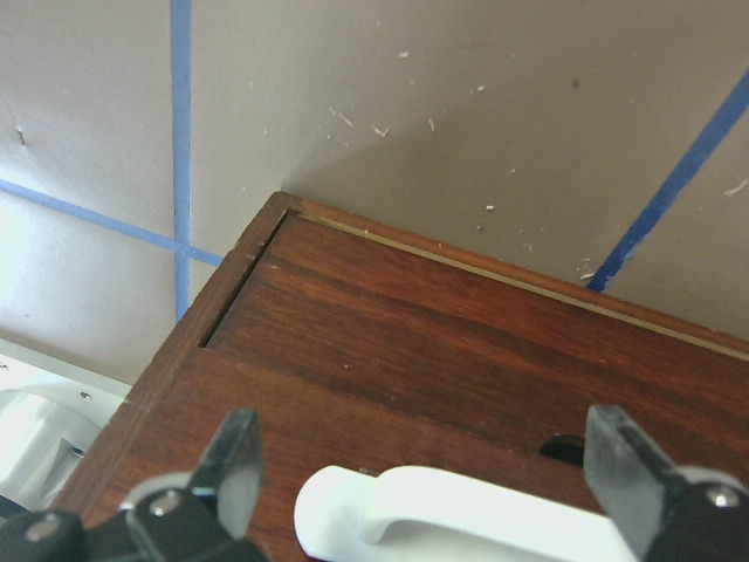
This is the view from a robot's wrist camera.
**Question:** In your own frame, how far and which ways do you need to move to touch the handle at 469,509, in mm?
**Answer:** right 15 mm, down 35 mm, forward 5 mm

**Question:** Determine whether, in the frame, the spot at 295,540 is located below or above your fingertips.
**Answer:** below

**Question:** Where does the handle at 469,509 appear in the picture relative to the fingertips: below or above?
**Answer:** below

